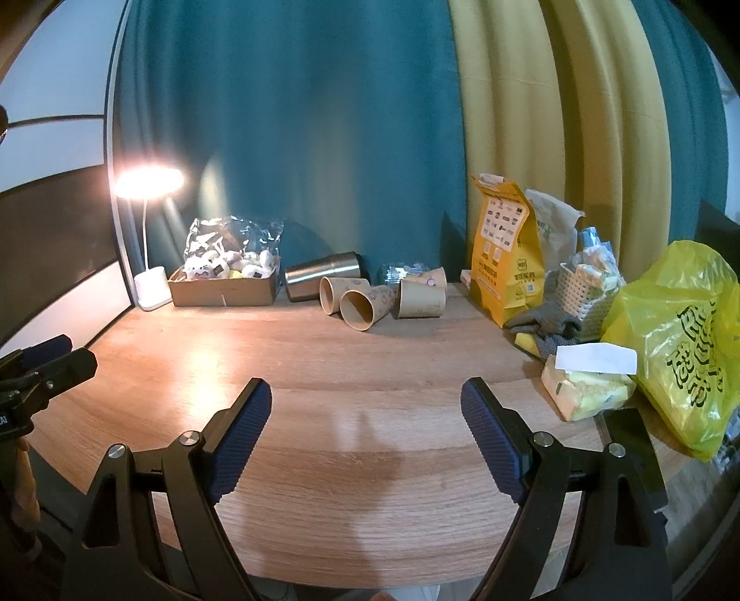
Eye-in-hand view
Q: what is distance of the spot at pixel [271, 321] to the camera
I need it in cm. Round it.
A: I'd estimate 51 centimetres.
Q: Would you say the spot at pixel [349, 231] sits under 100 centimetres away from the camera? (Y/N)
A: Y
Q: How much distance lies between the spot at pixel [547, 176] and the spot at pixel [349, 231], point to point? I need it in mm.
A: The distance is about 489 millimetres.
